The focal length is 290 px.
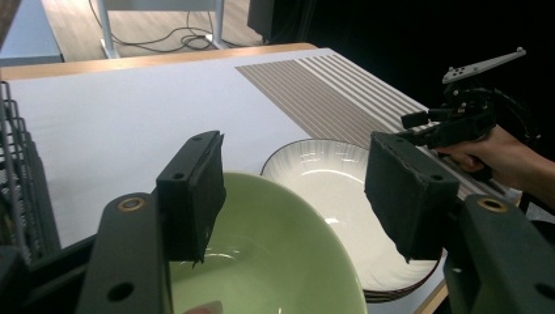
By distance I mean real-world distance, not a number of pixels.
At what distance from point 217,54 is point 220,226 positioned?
1.696 ft

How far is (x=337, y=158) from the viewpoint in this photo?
0.347 metres

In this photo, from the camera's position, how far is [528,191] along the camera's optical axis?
37.4 cm

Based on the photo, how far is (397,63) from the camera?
4.493ft

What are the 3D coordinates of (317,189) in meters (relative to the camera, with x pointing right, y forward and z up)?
(0.046, 0.327, -0.037)

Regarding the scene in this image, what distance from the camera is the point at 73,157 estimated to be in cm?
30.9

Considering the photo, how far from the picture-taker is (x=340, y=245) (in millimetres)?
162

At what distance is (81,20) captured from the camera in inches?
80.58

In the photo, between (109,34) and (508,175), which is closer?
(508,175)

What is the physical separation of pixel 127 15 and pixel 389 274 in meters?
2.749

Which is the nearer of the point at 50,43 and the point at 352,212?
the point at 352,212

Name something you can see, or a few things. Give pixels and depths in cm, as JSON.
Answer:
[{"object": "plate", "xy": [327, 179], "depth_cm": 33.8}, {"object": "bowl", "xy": [282, 261], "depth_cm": 18.8}]

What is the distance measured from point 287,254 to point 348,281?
0.147ft

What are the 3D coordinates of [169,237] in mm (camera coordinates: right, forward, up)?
(-30, 79, -22)

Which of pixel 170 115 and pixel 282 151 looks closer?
pixel 282 151

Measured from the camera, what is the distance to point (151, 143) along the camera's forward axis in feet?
1.143

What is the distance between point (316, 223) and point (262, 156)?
8.22 inches

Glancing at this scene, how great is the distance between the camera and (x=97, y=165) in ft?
1.009
